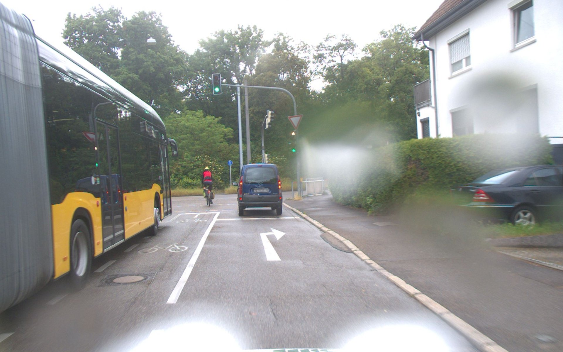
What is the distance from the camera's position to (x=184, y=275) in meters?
7.22

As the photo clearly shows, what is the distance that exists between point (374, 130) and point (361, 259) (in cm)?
4110

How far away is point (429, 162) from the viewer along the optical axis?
12388 mm

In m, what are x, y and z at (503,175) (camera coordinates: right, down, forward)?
(4.79, 0.06, 10.42)

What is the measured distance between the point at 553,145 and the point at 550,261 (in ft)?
22.5

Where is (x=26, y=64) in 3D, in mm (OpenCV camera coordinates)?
(-2865, -1141, 5219)

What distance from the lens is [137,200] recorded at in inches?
401

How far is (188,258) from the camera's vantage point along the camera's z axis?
857 centimetres

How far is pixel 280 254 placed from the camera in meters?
8.87

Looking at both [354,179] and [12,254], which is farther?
[354,179]

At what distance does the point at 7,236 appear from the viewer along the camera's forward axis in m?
4.61

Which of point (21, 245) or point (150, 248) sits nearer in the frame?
point (21, 245)

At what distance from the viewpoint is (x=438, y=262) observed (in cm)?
784

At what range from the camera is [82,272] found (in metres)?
6.66

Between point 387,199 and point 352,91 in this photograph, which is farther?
point 352,91

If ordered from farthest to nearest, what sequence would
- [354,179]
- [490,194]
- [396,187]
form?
1. [354,179]
2. [396,187]
3. [490,194]

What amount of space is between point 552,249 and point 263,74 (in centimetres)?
4486

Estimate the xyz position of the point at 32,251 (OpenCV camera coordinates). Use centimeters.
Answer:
(-273, 80, 509)

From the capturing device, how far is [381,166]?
14.2m

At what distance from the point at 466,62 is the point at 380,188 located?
27.1 feet

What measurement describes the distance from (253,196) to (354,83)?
195ft

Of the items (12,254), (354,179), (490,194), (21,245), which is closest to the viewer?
(12,254)

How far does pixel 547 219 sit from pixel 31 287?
9.51 metres
